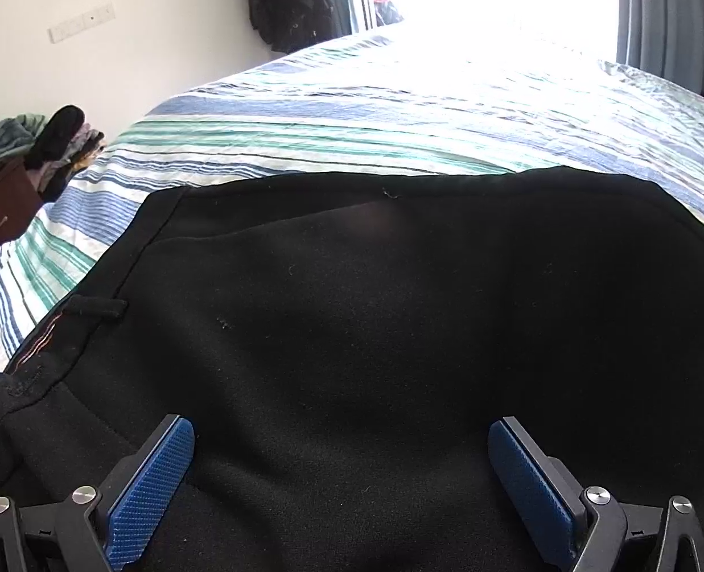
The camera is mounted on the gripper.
> Is the black pants at pixel 372,342 further away from the camera than point 94,256?
No
> Seen from the camera, which is farther off, point 295,378 or point 460,569?
Point 295,378
> Give the 3D distance separating point 295,378 and point 457,468.
~0.061 m
> Looking at this photo, what's the depth of point 276,252?
~0.156 m
